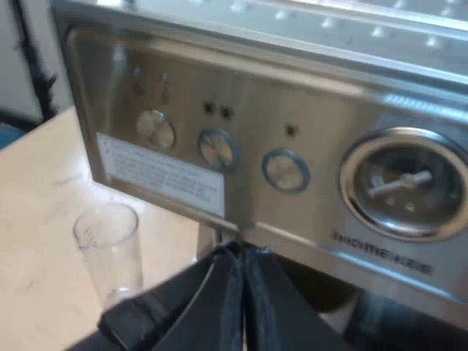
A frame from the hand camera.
* **width (the round button at (155, 128)):** 0.019 metres.
* **3D dist the round button at (155, 128) to the white instruction label at (178, 179):** 0.027 metres.
